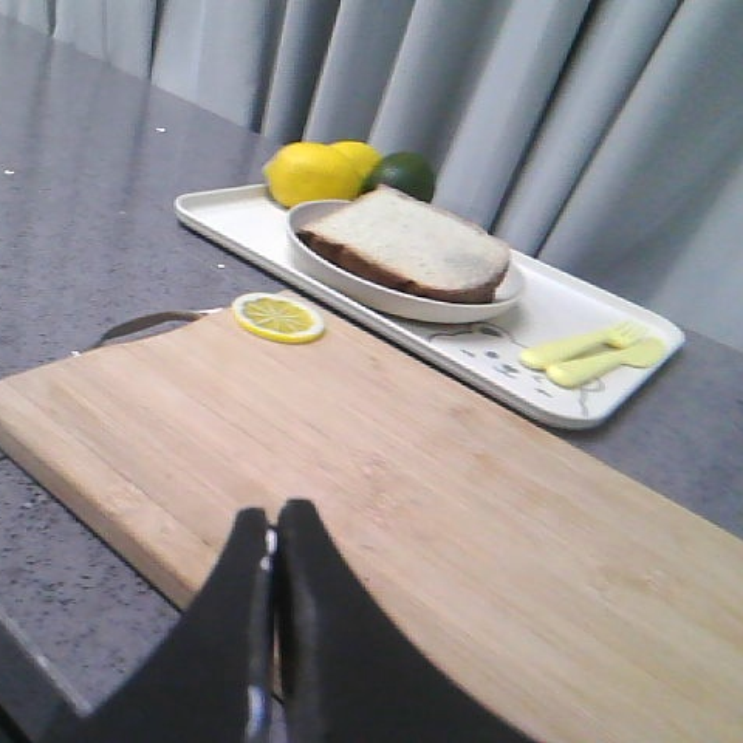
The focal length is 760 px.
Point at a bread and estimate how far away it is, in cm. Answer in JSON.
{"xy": [389, 239], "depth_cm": 56.5}
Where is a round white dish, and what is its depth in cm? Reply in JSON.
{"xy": [395, 302], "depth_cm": 52.8}
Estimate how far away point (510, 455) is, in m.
0.399
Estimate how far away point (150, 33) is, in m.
1.052
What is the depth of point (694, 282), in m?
0.720
